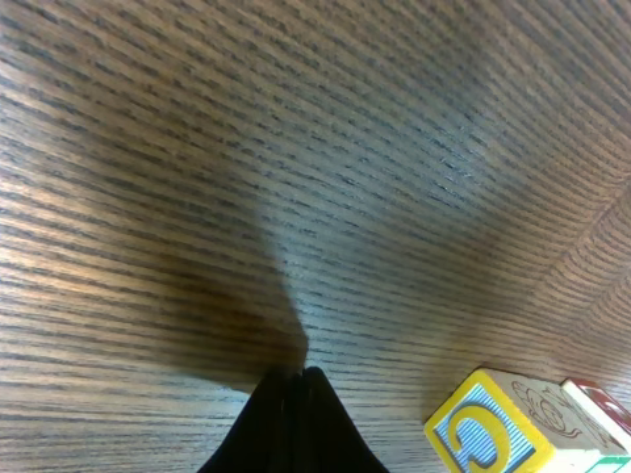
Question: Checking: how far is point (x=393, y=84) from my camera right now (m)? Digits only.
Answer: 0.069

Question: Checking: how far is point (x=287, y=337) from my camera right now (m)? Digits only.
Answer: 0.091

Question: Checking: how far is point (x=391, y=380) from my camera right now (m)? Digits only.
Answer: 0.116

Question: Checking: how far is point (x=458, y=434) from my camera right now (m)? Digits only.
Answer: 0.128

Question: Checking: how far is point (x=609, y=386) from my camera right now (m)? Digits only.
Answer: 0.183

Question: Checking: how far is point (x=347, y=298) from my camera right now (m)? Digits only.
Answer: 0.092

